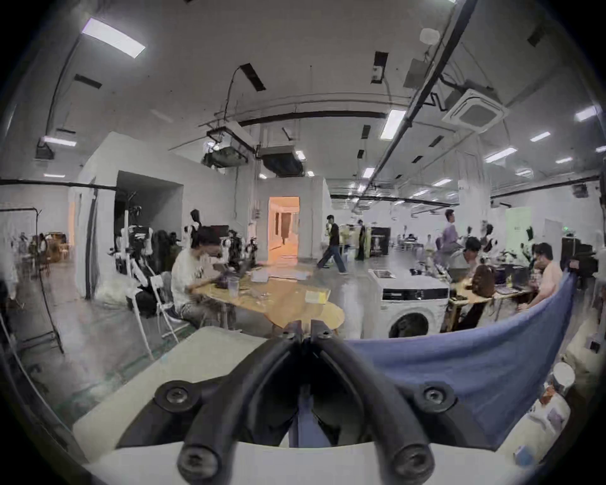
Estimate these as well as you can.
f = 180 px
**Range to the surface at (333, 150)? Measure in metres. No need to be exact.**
roughly 7.5 m

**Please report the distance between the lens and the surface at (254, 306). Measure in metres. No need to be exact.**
roughly 1.1 m

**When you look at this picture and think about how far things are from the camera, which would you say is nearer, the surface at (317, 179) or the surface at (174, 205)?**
the surface at (174, 205)

